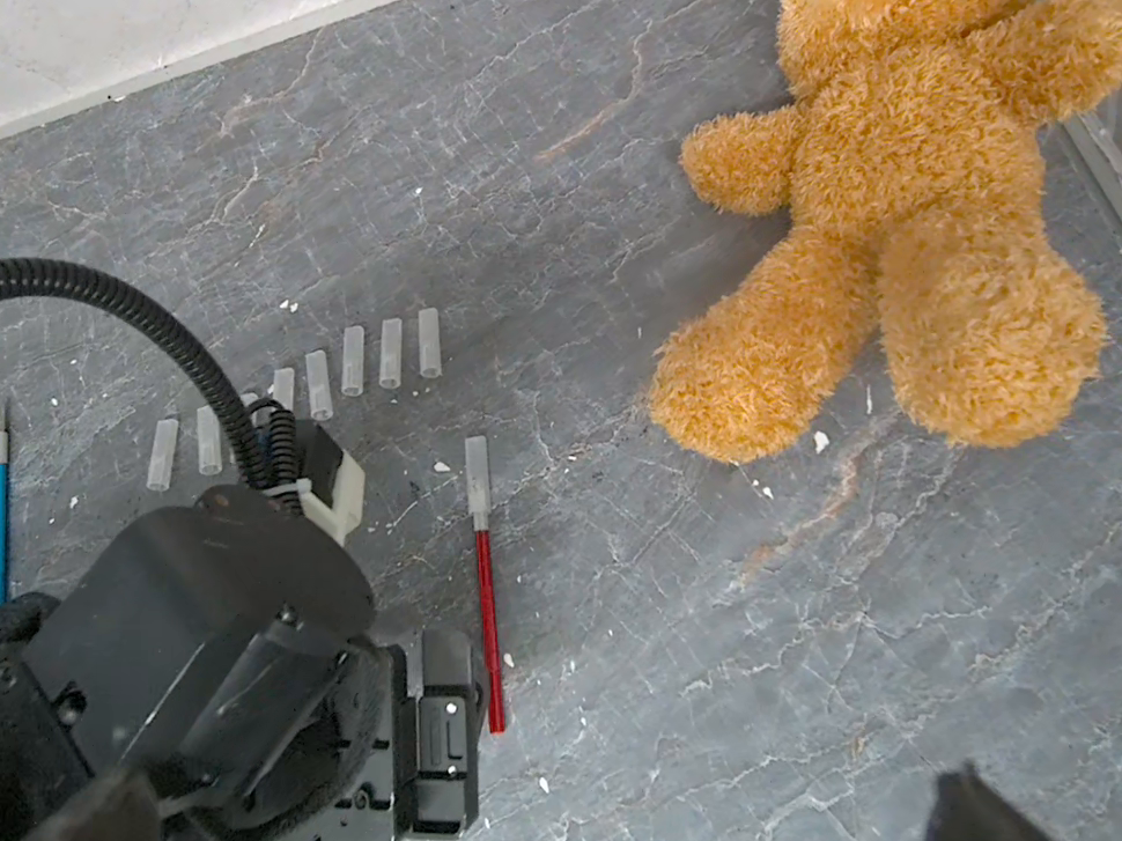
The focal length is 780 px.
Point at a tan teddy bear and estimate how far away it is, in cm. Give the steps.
Pixel: (928, 54)
Endpoints: (690, 136), (1041, 190)
Apparent size = sqrt((1041 - 690)^2 + (190 - 136)^2) = 355 px
Actual size ≈ 17.6 cm
Depth = focal length * actual size / apparent size = 780 * 17.6 / 355 = 38.7 cm
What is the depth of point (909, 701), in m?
0.362
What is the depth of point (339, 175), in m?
0.529
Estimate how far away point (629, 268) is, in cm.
46.7
